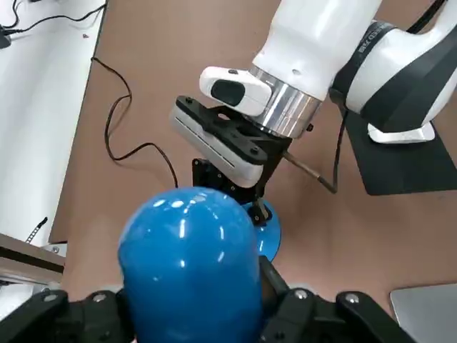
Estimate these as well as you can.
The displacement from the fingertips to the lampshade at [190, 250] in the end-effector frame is 0 centimetres to the left, 3 centimetres up and 6 centimetres back.
